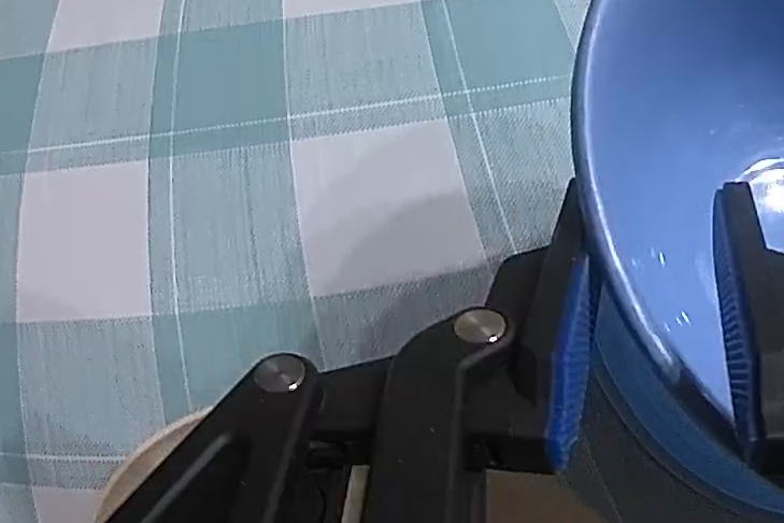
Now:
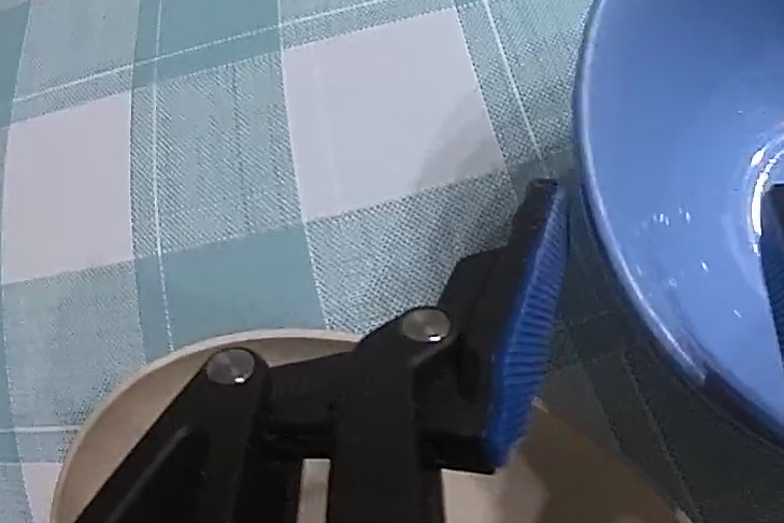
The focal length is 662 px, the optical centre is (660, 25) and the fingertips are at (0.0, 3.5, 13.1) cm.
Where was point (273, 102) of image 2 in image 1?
[282, 189]
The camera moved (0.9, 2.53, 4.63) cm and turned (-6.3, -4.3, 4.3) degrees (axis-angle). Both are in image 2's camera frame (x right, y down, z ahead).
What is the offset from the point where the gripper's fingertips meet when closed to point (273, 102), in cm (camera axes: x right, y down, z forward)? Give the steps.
Same point in image 1: (282, 189)
Lens distortion: noticeable, but triangulation still works here
Without the rotation = (282, 189) rotated by (6.3, 4.3, -4.3) degrees = (362, 133)
Parallax in x = 362 - 273 = 89 px
Pixels from centre = 362 - 660 = -298 px
Depth = (focal length · move right - pixels from centre · move ahead) / parallax = (662 · 0.9 - (-298) · 4.63) / 89 = (595.8 - (-1379.74)) / 89 = 1975.54 / 89 = 22.2 cm
Right of the camera ≈ -14.9 cm
Down from the camera ≈ 3.0 cm
From the fingertips = (right, down, depth) - fingertips = (-14.9, 3.0, 22.2) - (0.0, 3.5, 13.1) = (-14.9, -0.5, 9.1) cm
Between the fingers? no
